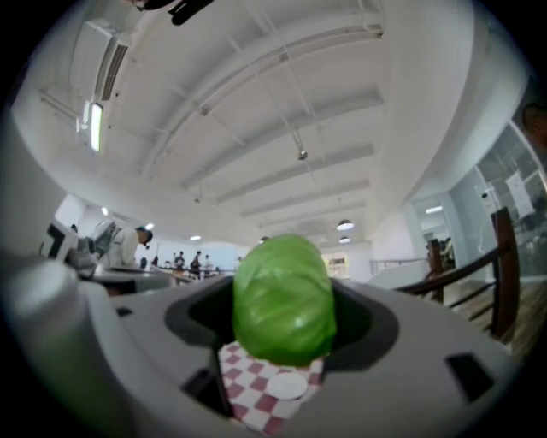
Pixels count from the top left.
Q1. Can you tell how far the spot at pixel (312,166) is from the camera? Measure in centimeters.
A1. 332.2 centimeters.

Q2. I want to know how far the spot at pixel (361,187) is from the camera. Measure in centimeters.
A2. 385.5 centimeters.

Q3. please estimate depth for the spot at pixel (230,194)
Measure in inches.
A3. 180.6 inches.

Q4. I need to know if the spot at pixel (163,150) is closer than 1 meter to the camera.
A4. No.

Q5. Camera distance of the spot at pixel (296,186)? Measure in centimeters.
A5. 422.7 centimeters.

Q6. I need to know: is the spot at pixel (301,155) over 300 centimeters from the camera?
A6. No.

